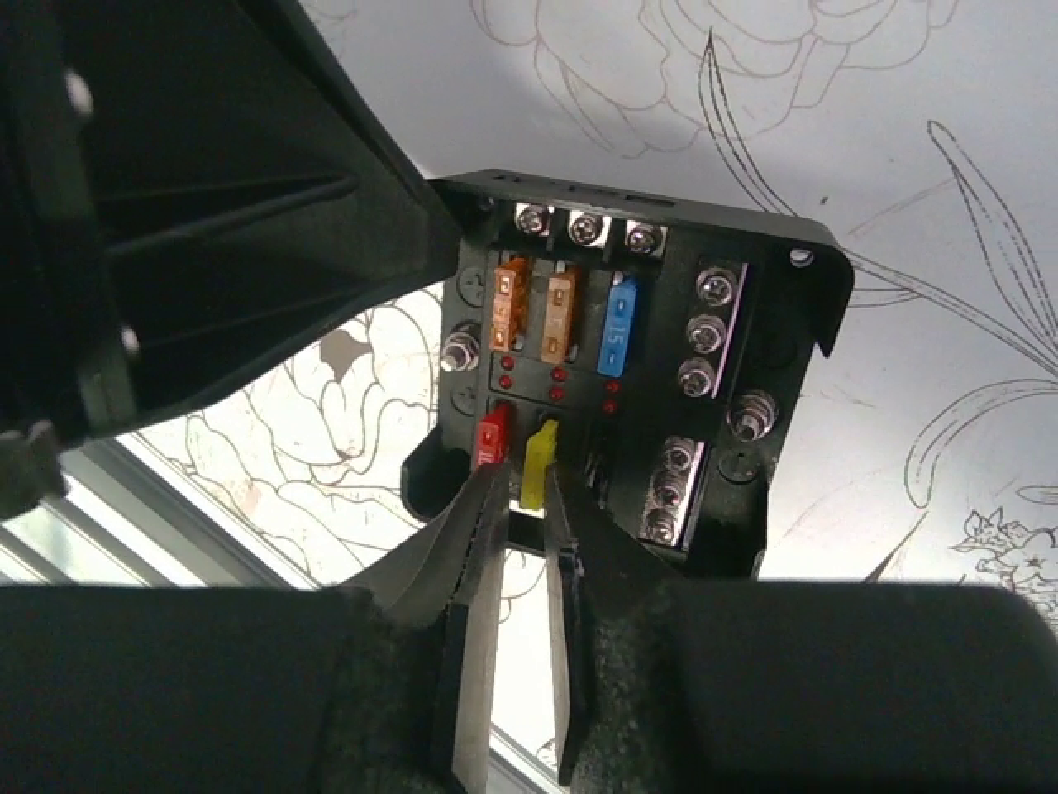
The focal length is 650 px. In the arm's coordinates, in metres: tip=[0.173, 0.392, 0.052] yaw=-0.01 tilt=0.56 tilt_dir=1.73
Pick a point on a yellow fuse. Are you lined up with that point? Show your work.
Yellow fuse: pixel (541, 445)
Going straight down, the gripper lands at: (513, 467)
Offset right in the picture ≈ 0.007 m
Offset up in the picture ≈ 0.006 m
Picture right, in the arm's axes = (cos(yaw), sin(yaw)) = (cos(-0.01), sin(-0.01)) = (1.000, -0.010)
Picture up, in the arm's axes = (-sin(yaw), cos(yaw)) = (0.010, 1.000)
Move = offset right × picture right + offset up × picture up = 0.007 × (1.000, -0.010) + 0.006 × (0.010, 1.000) = (0.007, 0.006) m
Goal = tip + move = (0.173, 0.392) + (0.007, 0.006) = (0.180, 0.398) m
Length of the move = √(0.007² + 0.006²) = 0.009 m
Lined up (within 0.02 m)? 0.009 < 0.02, so yes
